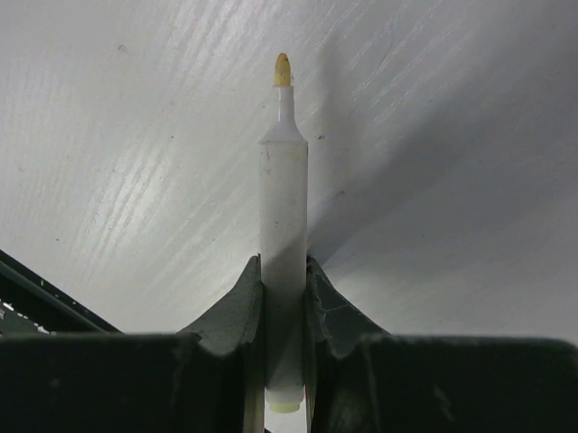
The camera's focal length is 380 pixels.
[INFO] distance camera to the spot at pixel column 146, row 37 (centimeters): 11.7
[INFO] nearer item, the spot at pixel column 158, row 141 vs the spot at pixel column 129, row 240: spot at pixel column 158, row 141
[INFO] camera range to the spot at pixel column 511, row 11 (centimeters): 8.9
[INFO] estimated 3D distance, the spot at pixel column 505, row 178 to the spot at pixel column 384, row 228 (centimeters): 3.9
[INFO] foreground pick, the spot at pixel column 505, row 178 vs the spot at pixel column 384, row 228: spot at pixel column 505, row 178
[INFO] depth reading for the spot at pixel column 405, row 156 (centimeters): 11.5
